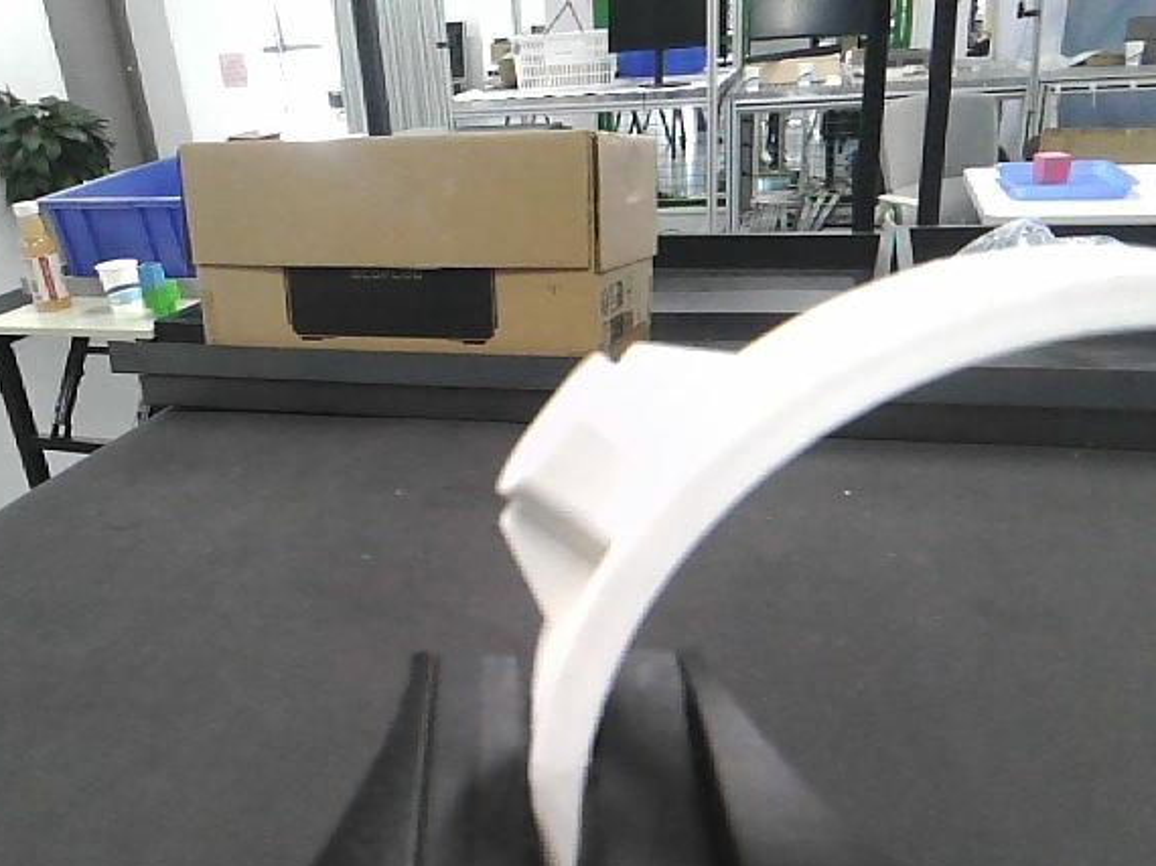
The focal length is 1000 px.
> hey which is further back, the white PVC strip or the blue bin at (124, 213)
The blue bin.
> width of the cardboard box at (471, 242)? In cm, please.
Around 21.4 centimeters.
> how big is the cardboard box at (471, 242) lengthwise
In cm, please.
Around 50.5 centimeters.
> How far is the cardboard box at (471, 242) from where the picture was taken? In cm, please.
Around 100.0 centimeters.
